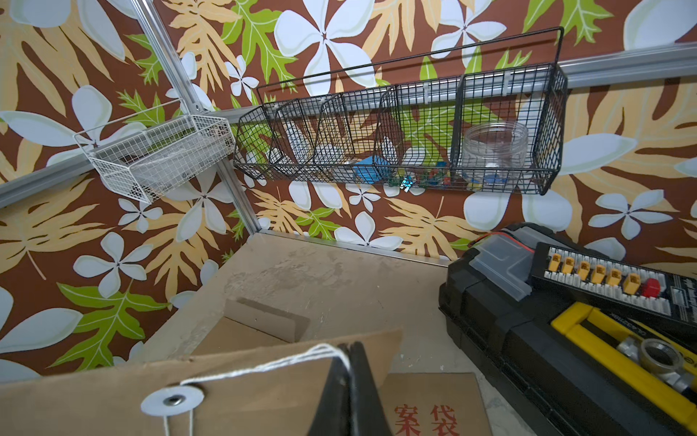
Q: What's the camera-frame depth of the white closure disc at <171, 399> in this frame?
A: approximately 11.5 centimeters
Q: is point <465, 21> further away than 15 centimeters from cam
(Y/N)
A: Y
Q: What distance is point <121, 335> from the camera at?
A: approximately 62.7 centimeters
